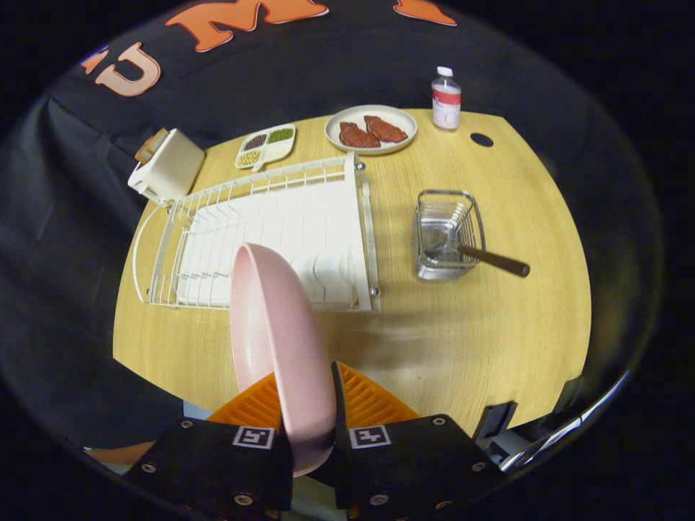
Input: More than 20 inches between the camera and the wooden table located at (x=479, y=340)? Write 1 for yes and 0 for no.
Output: 0
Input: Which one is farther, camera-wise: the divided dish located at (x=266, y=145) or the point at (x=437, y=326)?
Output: the divided dish located at (x=266, y=145)
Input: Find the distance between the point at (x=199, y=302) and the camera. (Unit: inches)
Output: 14.1 inches
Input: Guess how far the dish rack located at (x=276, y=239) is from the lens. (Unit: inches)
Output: 14.7 inches
